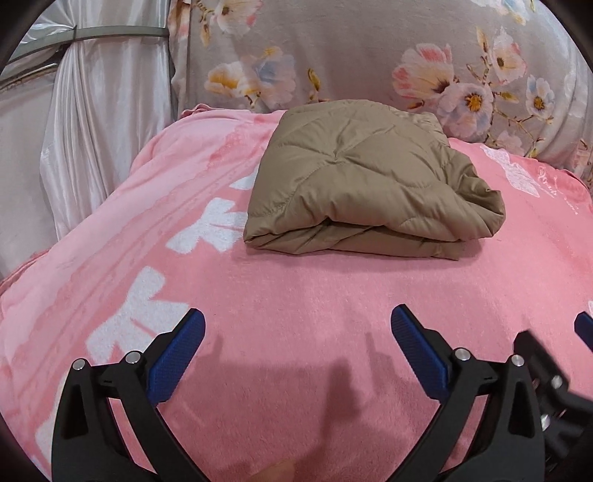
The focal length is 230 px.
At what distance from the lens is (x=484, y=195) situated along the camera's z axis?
0.538 feet

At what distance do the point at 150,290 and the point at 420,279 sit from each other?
0.834 feet

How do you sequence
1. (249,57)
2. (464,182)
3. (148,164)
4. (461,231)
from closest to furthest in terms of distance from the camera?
(461,231), (464,182), (148,164), (249,57)

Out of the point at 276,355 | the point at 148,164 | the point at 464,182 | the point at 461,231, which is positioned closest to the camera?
the point at 276,355

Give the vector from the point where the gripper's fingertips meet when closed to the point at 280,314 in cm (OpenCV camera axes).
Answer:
(-1.2, 2.2, 3.7)

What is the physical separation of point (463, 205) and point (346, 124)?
0.510 feet

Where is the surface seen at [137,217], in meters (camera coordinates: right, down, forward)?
(-0.260, -0.038, 0.307)

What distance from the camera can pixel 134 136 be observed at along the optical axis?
453mm

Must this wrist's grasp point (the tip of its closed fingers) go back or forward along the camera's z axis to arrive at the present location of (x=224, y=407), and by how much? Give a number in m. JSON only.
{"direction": "back", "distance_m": 0.021}

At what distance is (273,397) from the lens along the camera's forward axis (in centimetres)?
11.7

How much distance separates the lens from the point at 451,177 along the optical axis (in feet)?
0.650

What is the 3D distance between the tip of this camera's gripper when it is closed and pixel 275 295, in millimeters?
55

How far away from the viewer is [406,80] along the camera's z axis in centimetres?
44.1

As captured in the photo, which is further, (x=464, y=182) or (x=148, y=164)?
(x=148, y=164)

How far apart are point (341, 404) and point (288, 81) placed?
71.6cm

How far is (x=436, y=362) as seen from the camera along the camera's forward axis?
63mm

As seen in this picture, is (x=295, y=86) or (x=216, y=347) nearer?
(x=216, y=347)

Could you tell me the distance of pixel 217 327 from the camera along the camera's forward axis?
0.159m

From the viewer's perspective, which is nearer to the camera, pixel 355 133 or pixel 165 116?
pixel 355 133

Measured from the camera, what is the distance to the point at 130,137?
0.438 metres

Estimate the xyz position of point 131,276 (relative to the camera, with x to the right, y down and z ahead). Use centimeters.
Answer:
(-18.2, 4.0, 20.0)

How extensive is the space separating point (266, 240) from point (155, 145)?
1.799 ft

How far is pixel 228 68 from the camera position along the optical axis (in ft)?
1.730

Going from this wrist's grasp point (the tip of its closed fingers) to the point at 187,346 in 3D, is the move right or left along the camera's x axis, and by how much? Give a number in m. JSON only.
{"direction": "left", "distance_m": 0.050}

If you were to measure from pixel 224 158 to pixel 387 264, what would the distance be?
16.38 inches

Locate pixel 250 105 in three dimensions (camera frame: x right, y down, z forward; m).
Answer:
(-0.146, -0.429, 0.627)

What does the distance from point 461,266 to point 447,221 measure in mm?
63
